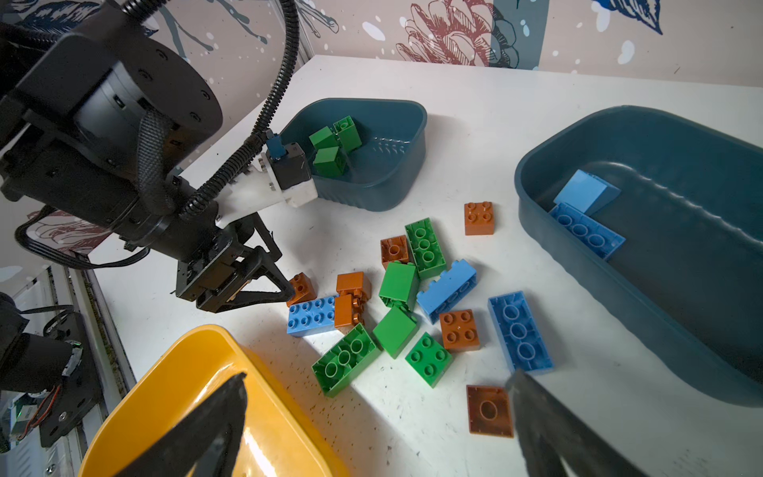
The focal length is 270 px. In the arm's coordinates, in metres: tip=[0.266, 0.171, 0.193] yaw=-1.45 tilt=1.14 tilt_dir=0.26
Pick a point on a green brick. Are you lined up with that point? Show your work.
Green brick: at (430, 358)
Where the gripper would land, going straight down: (436, 425)
Gap right in the picture ≈ 0.004 m
Gap up in the picture ≈ 0.046 m
Picture right, in the arm's axes = (cos(yaw), sin(yaw)) = (cos(-1.45), sin(-1.45)) = (0.121, -0.993)
Picture up, in the arm's axes = (-sin(yaw), cos(yaw)) = (0.993, 0.121)
Move = gap right × picture right + gap up × picture up = 0.004 × (0.121, -0.993) + 0.046 × (0.993, 0.121) = (0.046, 0.002) m
Target = tip + move = (0.266, 0.171) + (0.046, 0.002) = (0.312, 0.173) m
Length of the move = √(0.046² + 0.002²) = 0.046 m
Lined up (within 0.02 m)? 0.046 ≥ 0.02, so no
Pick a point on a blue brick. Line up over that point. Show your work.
Blue brick: at (520, 338)
Where the gripper would land, going straight down: (436, 425)
Gap right in the picture ≈ 0.082 m
Gap up in the picture ≈ 0.054 m
Picture right, in the arm's axes = (cos(yaw), sin(yaw)) = (cos(-1.45), sin(-1.45)) = (0.121, -0.993)
Picture up, in the arm's axes = (-sin(yaw), cos(yaw)) = (0.993, 0.121)
Move = gap right × picture right + gap up × picture up = 0.082 × (0.121, -0.993) + 0.054 × (0.993, 0.121) = (0.064, -0.075) m
Target = tip + move = (0.266, 0.171) + (0.064, -0.075) = (0.330, 0.096) m
Length of the move = √(0.064² + (-0.075)²) = 0.099 m
Lined up to begin with (within 0.02 m)? 0.099 ≥ 0.02, so no
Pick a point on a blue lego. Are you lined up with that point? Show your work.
Blue lego: at (600, 239)
Where the gripper would land, going straight down: (436, 425)
Gap right in the picture ≈ 0.176 m
Gap up in the picture ≈ 0.132 m
Picture right, in the arm's axes = (cos(yaw), sin(yaw)) = (cos(-1.45), sin(-1.45)) = (0.121, -0.993)
Picture up, in the arm's axes = (-sin(yaw), cos(yaw)) = (0.993, 0.121)
Move = gap right × picture right + gap up × picture up = 0.176 × (0.121, -0.993) + 0.132 × (0.993, 0.121) = (0.152, -0.159) m
Target = tip + move = (0.266, 0.171) + (0.152, -0.159) = (0.418, 0.012) m
Length of the move = √(0.152² + (-0.159)²) = 0.220 m
Lined up (within 0.02 m)? 0.220 ≥ 0.02, so no
